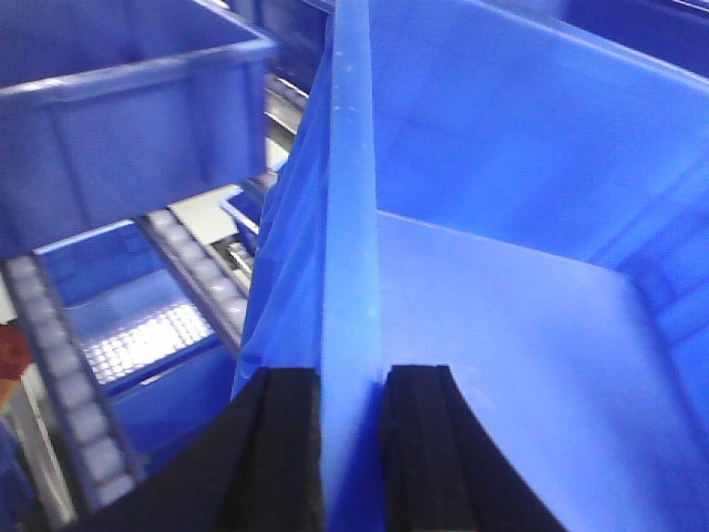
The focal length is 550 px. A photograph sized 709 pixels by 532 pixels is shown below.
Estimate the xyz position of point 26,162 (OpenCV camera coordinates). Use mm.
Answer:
(-275, -69, 481)

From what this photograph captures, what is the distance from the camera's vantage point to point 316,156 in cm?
26.6

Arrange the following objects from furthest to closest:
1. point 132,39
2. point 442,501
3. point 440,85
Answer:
point 132,39, point 440,85, point 442,501

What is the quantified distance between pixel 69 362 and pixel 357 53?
0.426m

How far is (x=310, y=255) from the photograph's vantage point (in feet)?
0.567

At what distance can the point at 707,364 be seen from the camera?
1.223 feet

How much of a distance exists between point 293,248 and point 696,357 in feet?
1.005

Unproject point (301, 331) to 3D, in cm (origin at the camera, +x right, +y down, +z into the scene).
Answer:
(-1.2, 2.8, 16.8)

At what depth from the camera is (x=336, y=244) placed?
0.124m

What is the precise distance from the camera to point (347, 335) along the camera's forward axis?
0.106 meters

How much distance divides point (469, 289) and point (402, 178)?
0.088 meters

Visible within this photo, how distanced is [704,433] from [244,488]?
1.282 ft

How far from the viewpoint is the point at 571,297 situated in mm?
399

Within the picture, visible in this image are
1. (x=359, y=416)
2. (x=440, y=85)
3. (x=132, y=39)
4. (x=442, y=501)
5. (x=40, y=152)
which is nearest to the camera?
(x=442, y=501)

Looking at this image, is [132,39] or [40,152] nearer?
[40,152]

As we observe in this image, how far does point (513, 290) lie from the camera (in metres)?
0.384

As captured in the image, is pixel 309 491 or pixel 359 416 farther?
pixel 359 416

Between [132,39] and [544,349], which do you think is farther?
[132,39]

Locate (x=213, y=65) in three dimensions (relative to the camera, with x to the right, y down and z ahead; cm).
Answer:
(-12.5, -17.1, 53.8)

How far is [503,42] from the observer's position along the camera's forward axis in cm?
30.0

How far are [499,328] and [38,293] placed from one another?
436mm

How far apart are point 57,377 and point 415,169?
14.14 inches

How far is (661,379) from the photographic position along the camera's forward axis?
37.9cm
